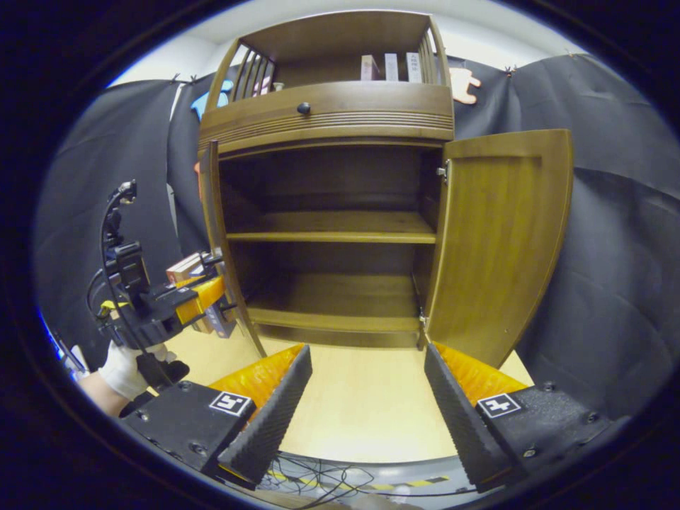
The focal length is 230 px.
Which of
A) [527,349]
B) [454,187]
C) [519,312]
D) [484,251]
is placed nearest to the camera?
[519,312]

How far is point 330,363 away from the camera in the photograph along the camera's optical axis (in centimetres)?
56.8

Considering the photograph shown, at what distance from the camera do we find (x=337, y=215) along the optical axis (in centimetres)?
64.2

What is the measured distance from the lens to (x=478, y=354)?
27.3 cm

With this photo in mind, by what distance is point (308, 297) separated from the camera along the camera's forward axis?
722 millimetres

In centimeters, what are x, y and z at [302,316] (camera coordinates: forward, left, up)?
(62.4, 11.1, -20.1)

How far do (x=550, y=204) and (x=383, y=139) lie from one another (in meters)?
0.333

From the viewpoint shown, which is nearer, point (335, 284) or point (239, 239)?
point (239, 239)

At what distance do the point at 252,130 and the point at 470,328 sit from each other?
620 mm

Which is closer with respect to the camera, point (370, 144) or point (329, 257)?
point (370, 144)

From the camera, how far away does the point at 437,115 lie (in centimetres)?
33.5

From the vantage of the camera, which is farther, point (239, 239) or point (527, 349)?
point (527, 349)

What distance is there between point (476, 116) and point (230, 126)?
1.049 metres

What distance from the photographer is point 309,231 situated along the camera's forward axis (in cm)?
51.2

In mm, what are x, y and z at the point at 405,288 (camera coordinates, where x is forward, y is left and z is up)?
(748, -225, -133)

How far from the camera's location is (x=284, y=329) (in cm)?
71.3

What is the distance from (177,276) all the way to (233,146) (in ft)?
1.363

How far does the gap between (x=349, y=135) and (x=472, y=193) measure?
25.8 centimetres

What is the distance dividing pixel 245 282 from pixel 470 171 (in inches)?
27.06

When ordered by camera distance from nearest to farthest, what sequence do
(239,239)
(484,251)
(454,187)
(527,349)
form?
1. (484,251)
2. (454,187)
3. (239,239)
4. (527,349)

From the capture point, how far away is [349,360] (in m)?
0.572

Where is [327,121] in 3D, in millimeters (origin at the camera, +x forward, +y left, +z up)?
(377, 35, 301)

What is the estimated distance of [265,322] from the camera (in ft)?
1.984
